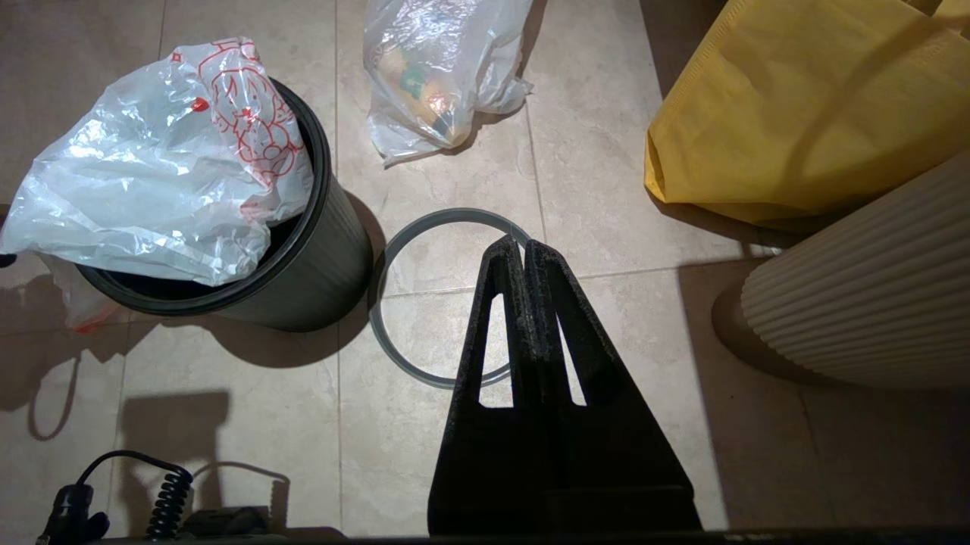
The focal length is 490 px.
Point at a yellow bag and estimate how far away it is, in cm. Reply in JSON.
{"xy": [813, 112], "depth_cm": 47.2}
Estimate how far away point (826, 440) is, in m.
0.608
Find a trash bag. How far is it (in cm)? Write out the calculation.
Location: (442, 54)
Edges: (372, 82), (527, 82)
Size in pixels = 527 − 372 = 155 px
True size ≈ 22.7 cm
Distance from the camera = focal length × true size / size in pixels = 490 × 22.7 / 155 = 71.8 cm
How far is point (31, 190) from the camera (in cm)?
42.9
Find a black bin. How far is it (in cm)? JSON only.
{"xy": [305, 288], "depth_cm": 52.3}
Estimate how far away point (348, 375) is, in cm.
65.7
